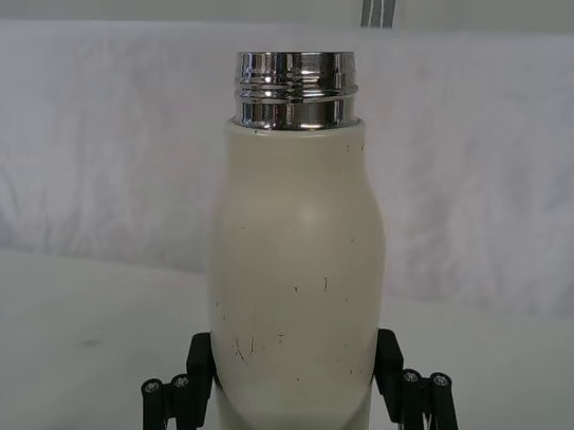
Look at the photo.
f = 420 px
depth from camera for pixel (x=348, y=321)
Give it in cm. Roughly 14.3 cm.
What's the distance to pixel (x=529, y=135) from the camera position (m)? Pixel (x=529, y=135) sits about 0.488 m away.
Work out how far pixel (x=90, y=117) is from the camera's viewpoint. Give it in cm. Around 56.2 cm.
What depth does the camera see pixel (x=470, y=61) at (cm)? That's 47.6 cm.
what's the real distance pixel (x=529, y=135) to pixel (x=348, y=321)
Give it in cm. That's roughly 45.3 cm.
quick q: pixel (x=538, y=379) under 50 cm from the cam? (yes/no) Yes.
